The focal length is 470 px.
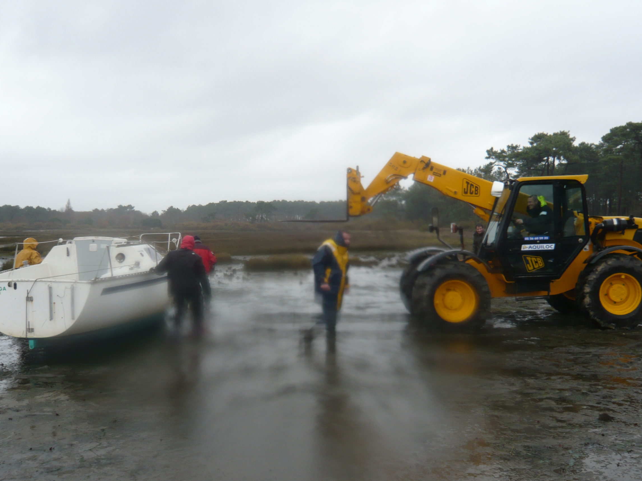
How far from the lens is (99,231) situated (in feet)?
68.1

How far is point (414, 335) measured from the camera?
25.3 ft

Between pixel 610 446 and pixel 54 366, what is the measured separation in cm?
649

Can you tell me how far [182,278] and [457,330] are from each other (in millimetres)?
4613

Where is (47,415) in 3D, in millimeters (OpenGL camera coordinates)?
(-2684, -1722, -4674)

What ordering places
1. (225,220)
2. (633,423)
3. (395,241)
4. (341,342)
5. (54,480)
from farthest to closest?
(225,220) > (395,241) > (341,342) > (633,423) > (54,480)

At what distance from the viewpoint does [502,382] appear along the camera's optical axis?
17.4 ft

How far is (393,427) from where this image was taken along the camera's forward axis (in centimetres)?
418

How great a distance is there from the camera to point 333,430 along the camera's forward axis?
13.5ft

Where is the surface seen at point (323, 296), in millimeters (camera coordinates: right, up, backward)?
(33, -817, -6798)

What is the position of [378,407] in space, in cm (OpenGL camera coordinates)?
(57, -165, -463)

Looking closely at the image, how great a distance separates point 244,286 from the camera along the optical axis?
44.1 ft

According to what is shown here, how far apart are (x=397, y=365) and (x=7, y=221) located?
45.5m

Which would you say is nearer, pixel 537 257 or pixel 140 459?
pixel 140 459

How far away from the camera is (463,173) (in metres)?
8.68

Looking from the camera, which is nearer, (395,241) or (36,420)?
(36,420)

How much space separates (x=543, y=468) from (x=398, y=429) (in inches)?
46.8

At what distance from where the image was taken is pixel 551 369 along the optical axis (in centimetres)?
577

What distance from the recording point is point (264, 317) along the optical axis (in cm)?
931

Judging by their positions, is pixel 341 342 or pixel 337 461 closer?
pixel 337 461

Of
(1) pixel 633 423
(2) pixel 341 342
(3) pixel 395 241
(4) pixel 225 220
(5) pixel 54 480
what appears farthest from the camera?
(4) pixel 225 220

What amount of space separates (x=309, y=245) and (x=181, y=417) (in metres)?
4.59

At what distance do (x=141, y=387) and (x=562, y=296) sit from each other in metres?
7.87
